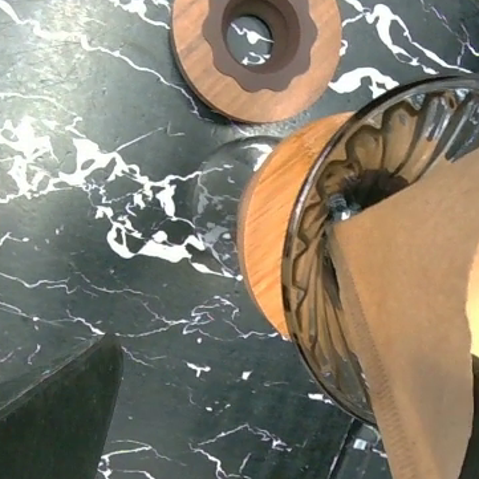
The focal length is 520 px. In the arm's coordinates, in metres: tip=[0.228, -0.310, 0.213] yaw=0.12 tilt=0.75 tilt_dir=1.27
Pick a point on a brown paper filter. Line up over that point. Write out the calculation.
Brown paper filter: at (410, 373)
Spot straight below the gripper: (166, 255)
Error right in the image ~ 0.027 m
Error up in the image ~ -0.001 m
Image right, in the arm's axes = (cos(yaw), sin(yaw)) = (cos(0.12), sin(0.12)) = (0.993, 0.120)
Image up, in the arm's axes = (-sin(yaw), cos(yaw)) = (-0.120, 0.993)
Move = error right * image right + error up * image up = 0.027 * (0.993, 0.120) + (-0.001) * (-0.120, 0.993) = (0.027, 0.002) m
Target = tip + move = (0.228, -0.310) + (0.027, 0.002) = (0.255, -0.308) m
Distance to move = sqrt(0.027**2 + 0.002**2) = 0.027 m
Lined up to begin with (within 0.02 m)? 0.027 >= 0.02, so no
